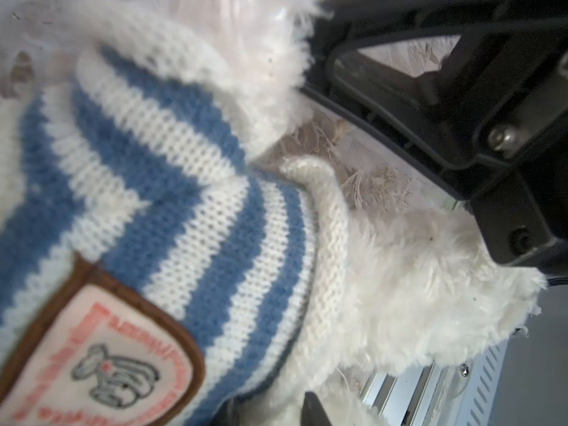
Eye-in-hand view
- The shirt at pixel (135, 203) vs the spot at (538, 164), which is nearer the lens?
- The shirt at pixel (135, 203) is closer.
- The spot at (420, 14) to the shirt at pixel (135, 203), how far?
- Roughly 7cm.
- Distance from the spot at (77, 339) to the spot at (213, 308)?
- roughly 3cm
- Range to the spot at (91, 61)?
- Maybe 6cm.
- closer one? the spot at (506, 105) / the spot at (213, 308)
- The spot at (213, 308), it seems.
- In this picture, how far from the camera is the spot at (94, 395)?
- Somewhere near 6cm.
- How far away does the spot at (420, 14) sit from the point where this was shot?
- 7cm from the camera.
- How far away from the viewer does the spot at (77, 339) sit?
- It's roughly 5cm from the lens.
